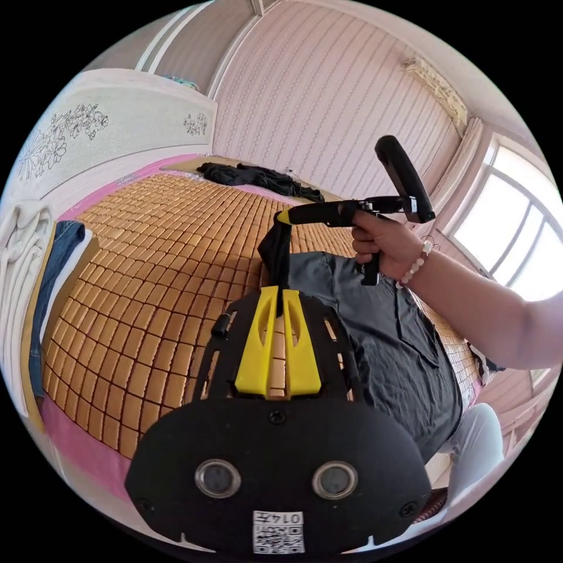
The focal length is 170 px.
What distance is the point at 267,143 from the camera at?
Around 1.300m
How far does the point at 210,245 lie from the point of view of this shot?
Around 0.346m
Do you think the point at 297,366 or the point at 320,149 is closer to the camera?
The point at 297,366
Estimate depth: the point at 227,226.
Around 0.421m
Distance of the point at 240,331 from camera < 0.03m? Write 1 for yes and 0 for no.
0
